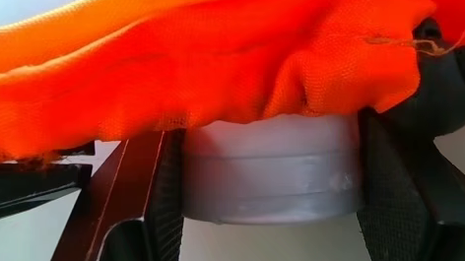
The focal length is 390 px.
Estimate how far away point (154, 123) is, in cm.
6.4
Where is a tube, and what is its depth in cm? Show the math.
Location: (270, 168)
Edges: (185, 171), (360, 168)
Apparent span = sqrt((360 - 185)^2 + (171 - 168)^2) = 175 px
Physical span ≈ 3.5 cm
Depth = focal length * physical span / apparent span = 390 * 3.5 / 175 = 7.8 cm
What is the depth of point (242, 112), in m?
0.069
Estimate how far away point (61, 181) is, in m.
0.065
